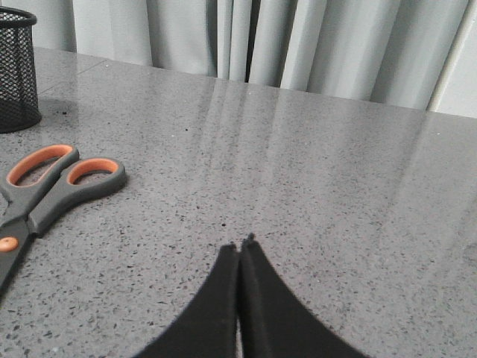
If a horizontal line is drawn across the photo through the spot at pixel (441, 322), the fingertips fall above it.
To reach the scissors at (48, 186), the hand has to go left.
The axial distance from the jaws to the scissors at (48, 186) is 139 millimeters.
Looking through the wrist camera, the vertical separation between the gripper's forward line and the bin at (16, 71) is 39 millimeters up.
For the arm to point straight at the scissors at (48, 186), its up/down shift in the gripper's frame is 29 millimeters down.
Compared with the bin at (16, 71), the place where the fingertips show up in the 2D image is lower.
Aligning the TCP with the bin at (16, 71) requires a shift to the left.
